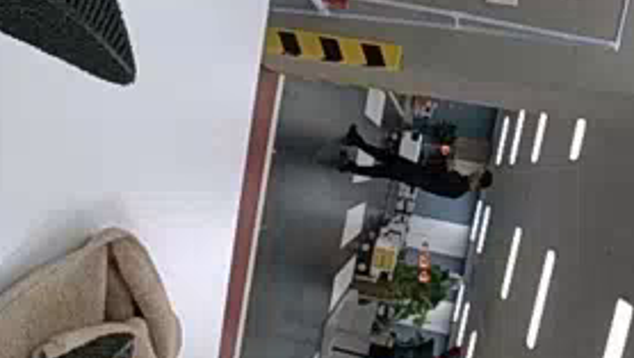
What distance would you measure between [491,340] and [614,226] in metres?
5.134

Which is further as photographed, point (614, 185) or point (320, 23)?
point (614, 185)

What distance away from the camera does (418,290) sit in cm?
916.4

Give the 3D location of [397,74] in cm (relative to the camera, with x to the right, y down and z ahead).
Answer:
(38.3, -49.2, 235.4)

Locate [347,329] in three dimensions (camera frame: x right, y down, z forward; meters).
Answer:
(0.535, 2.612, 8.405)

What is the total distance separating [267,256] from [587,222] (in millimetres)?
3497

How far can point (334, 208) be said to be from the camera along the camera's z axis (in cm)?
574.6

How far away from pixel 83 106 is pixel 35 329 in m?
0.141

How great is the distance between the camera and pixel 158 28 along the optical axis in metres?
0.385

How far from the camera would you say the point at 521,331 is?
22.331 ft

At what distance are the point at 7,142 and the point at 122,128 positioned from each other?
0.098 meters

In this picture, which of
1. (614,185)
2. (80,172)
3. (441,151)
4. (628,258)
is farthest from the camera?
(441,151)

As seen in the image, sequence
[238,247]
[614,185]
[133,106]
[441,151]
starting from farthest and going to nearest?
[441,151] > [614,185] > [238,247] > [133,106]

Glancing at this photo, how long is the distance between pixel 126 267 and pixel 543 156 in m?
8.212

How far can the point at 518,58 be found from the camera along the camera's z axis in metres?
2.008

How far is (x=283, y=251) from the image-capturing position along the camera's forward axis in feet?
13.223

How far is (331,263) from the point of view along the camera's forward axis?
6.254m

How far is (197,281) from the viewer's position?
1.739 feet

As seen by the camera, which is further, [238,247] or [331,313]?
[331,313]

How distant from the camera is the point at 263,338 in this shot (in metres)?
3.854

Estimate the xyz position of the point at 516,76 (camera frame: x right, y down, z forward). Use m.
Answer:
(0.814, -0.417, 2.014)

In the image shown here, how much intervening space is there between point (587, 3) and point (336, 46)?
101.2cm
